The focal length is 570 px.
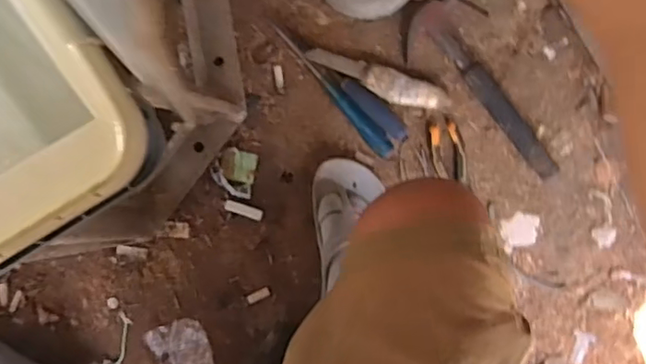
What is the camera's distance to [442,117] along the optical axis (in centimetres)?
81.3

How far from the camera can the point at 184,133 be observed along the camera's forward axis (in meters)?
0.801

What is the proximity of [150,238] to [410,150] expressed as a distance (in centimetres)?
37.6

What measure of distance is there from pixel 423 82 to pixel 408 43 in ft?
0.191

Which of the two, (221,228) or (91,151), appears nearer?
(91,151)

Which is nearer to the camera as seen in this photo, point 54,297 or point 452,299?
point 452,299

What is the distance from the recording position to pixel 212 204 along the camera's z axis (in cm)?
84.3

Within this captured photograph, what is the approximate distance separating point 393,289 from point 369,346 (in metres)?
0.040

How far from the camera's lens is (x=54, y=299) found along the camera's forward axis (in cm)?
84.2

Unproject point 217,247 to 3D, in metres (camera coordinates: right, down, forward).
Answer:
(-0.144, 0.090, 0.841)

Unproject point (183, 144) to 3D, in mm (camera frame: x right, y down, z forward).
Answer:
(-183, -52, 805)

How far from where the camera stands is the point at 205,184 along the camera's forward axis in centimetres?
84.2

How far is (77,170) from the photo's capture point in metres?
0.332

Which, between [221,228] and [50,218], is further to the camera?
[221,228]

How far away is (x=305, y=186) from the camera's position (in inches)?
33.14

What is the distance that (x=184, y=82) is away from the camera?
0.798m

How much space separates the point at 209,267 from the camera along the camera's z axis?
2.756ft

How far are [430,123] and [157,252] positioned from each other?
423 millimetres

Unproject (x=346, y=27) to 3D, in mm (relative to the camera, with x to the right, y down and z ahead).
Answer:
(35, -224, 821)

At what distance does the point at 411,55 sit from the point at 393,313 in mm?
519

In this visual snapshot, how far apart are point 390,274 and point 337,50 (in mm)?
518
